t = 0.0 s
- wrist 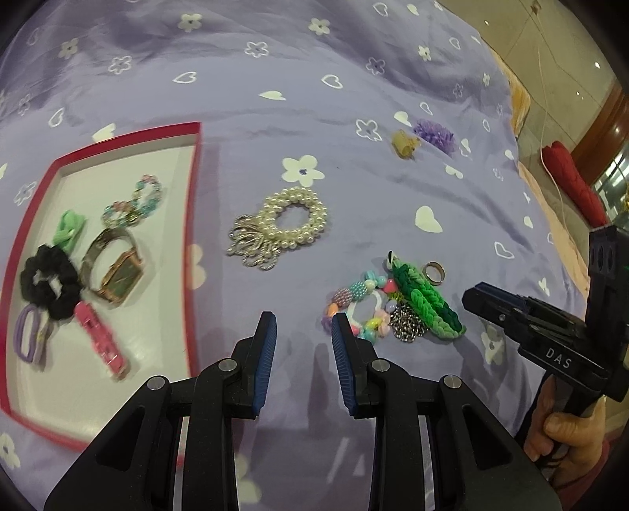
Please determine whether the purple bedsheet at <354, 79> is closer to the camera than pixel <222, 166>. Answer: No.
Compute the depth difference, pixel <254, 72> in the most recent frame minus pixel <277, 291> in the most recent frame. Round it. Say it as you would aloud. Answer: Five inches.
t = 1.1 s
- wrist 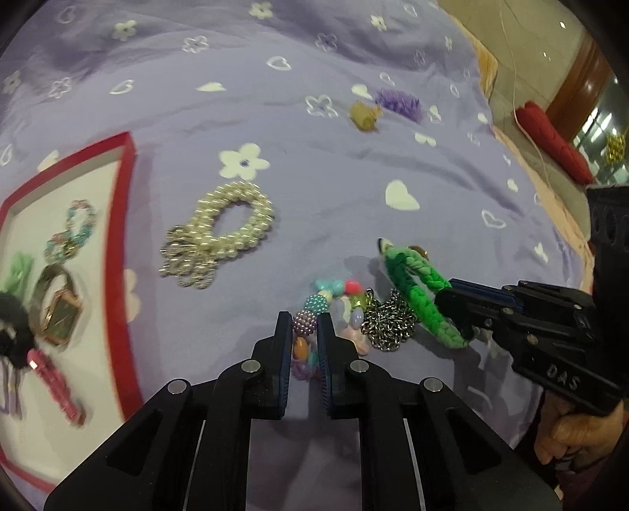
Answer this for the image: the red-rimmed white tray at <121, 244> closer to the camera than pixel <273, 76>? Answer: Yes.
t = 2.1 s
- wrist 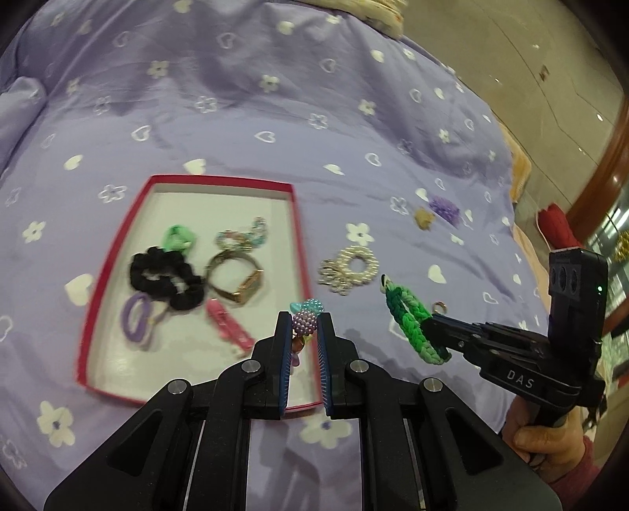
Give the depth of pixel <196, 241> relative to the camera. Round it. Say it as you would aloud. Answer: Eleven inches.
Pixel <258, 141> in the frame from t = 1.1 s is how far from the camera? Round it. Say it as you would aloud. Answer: Eight inches.
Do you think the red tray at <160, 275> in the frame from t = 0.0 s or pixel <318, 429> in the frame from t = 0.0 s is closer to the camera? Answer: Pixel <318, 429> in the frame from t = 0.0 s.
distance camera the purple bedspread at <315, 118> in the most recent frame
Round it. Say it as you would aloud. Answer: Nineteen inches.
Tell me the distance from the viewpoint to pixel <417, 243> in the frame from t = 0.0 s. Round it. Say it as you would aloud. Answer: Nine inches.
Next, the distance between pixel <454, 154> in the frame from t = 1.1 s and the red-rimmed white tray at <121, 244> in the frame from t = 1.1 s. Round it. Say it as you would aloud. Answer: Fifteen inches.
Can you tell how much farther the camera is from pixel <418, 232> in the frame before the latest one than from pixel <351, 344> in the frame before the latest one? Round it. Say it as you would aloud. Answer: Four inches.
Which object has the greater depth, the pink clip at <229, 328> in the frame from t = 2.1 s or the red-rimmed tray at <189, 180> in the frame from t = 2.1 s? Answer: The red-rimmed tray.
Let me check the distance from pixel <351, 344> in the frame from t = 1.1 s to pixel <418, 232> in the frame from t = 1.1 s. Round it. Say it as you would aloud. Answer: Six inches.
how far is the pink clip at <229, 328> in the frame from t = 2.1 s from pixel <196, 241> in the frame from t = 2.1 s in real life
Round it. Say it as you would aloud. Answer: Five inches.
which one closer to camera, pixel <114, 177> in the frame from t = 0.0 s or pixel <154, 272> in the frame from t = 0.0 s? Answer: Pixel <154, 272> in the frame from t = 0.0 s.
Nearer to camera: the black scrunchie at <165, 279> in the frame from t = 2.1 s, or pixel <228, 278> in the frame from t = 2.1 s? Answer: The black scrunchie at <165, 279> in the frame from t = 2.1 s.
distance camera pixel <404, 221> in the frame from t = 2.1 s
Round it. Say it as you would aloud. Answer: Sixteen inches.
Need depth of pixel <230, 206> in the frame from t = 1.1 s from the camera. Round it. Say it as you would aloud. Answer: Seven inches.
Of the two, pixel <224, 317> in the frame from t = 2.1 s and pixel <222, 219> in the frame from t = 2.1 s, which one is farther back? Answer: Pixel <222, 219> in the frame from t = 2.1 s.
